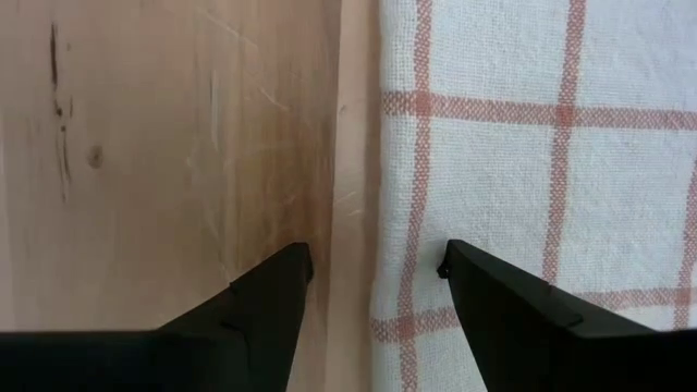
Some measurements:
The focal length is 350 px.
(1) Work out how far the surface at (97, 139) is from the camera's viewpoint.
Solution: Approximately 9.4 cm.
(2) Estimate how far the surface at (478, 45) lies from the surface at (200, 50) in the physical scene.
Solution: Around 8.0 cm.
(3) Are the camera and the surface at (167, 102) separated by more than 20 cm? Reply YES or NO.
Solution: NO.
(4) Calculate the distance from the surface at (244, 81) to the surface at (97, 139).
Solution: I get 4.2 cm.
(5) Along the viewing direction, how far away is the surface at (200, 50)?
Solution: I'd estimate 9.6 cm.
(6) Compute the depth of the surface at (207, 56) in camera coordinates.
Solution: It's about 9.6 cm away.
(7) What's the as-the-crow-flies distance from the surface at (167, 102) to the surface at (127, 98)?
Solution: The distance is about 1.0 cm.
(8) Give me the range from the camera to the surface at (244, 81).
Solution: Close to 9.8 cm.
